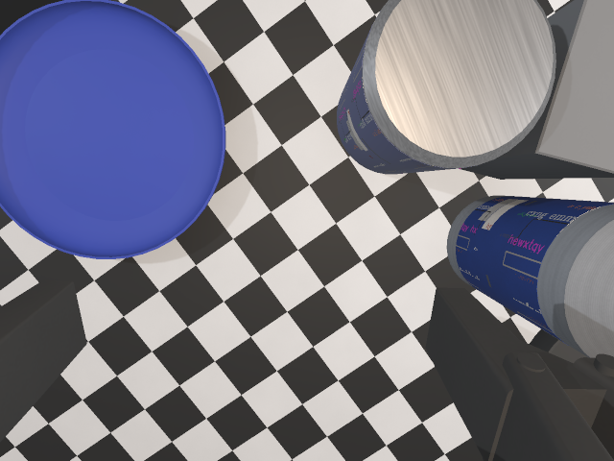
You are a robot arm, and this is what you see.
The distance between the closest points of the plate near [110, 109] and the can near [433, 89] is 0.072 m.
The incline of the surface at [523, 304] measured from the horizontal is 90°.
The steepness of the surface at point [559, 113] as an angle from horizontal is 0°.
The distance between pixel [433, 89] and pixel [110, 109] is 0.206 m.
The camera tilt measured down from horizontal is 82°.
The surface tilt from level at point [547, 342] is 80°.
